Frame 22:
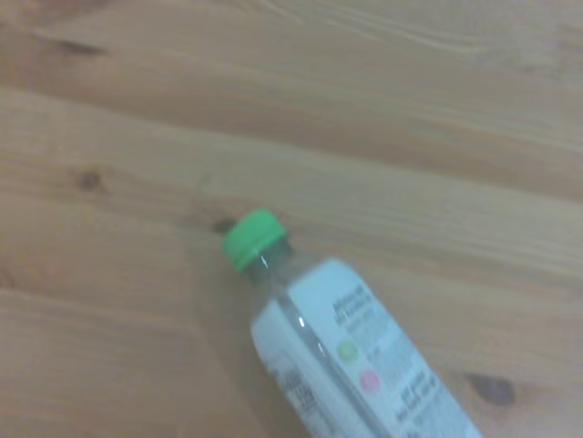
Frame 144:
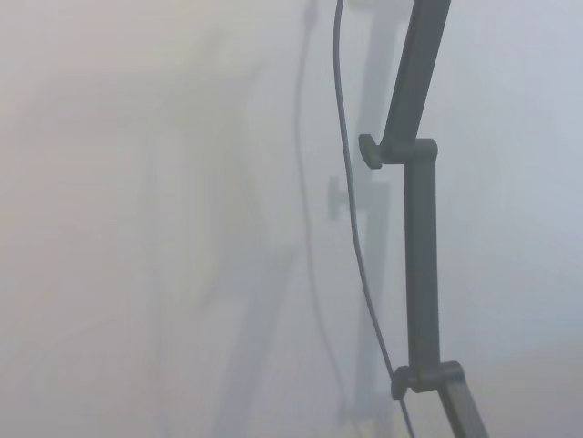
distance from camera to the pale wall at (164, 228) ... 560 mm
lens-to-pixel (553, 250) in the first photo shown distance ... 329 mm
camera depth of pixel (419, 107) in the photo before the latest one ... 354 mm
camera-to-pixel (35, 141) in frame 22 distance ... 310 mm
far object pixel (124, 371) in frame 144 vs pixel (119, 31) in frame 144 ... pixel (124, 371) in frame 144
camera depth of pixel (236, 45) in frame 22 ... 351 mm
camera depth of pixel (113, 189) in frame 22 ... 308 mm
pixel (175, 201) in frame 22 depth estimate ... 310 mm
